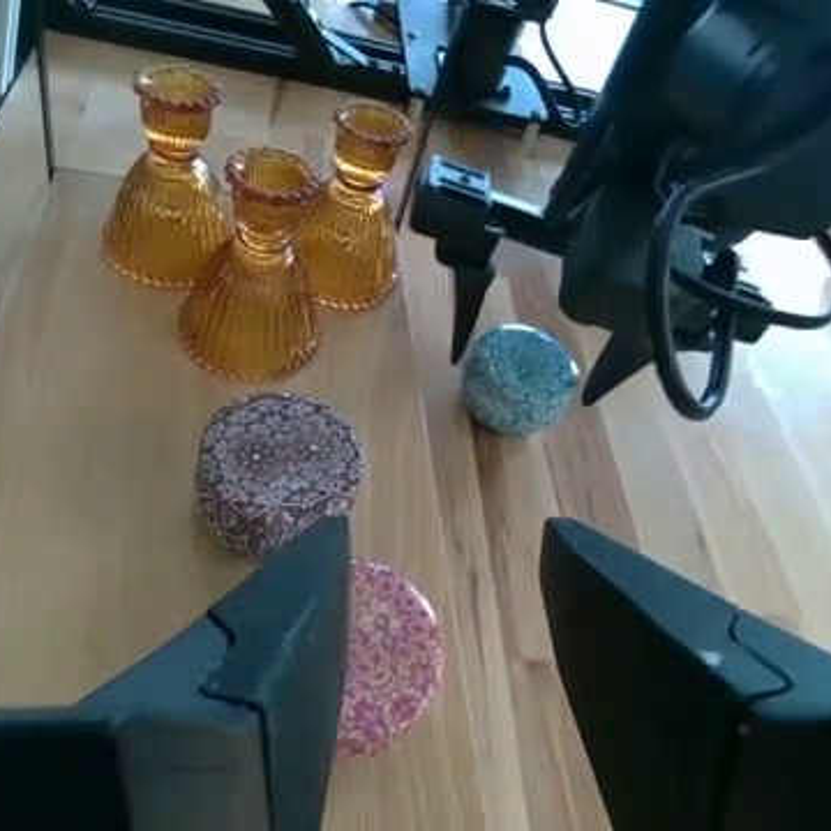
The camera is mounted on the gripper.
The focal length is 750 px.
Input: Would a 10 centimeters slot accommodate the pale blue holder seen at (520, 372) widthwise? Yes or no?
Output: Yes.
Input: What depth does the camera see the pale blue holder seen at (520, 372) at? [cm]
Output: ~40.9 centimeters.
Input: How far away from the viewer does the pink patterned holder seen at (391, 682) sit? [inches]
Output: ~9.3 inches.
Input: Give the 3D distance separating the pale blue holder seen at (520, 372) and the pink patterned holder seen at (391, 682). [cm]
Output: ~21.6 centimeters.
